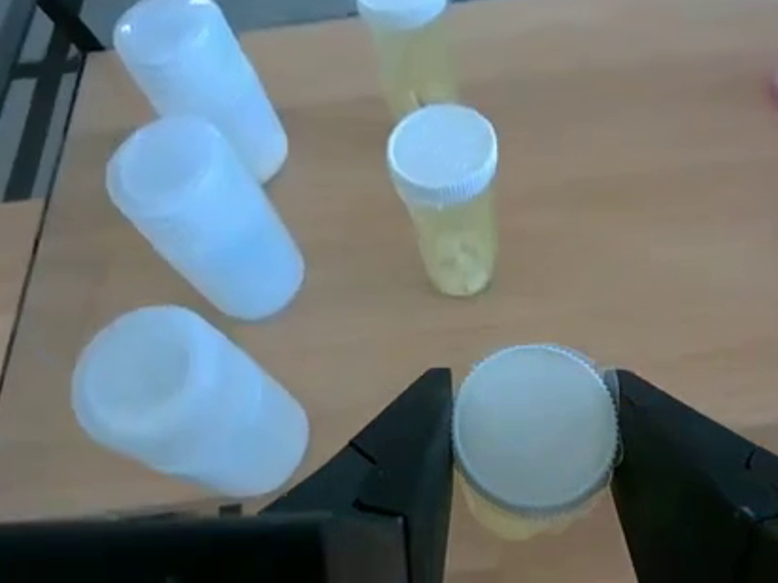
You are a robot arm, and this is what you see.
If the photo is cropped starting at the lower edge, would the pale yellow bottle near (423, 59) be removed before the white bottle near (180, 404)?
Options: yes | no
no
A guess about which side of the pale yellow bottle near (423, 59) the white bottle near (180, 404) is on turned out correct. Which side was guessed, left or right?
Options: right | left
left
Along the image's horizontal, which way should someone push the pale yellow bottle near (423, 59) to move it toward the white bottle near (180, 404), right or left?
Options: left | right
left
Which statement about distance from the camera is false: the pale yellow bottle near (423, 59) is nearer or the white bottle near (180, 404) is nearer?
Options: the white bottle is nearer | the pale yellow bottle is nearer
the pale yellow bottle is nearer
After turning the picture upside down, would the pale yellow bottle near (423, 59) end up nearer the bottom edge than the white bottle near (180, 404)?
Options: yes | no
yes
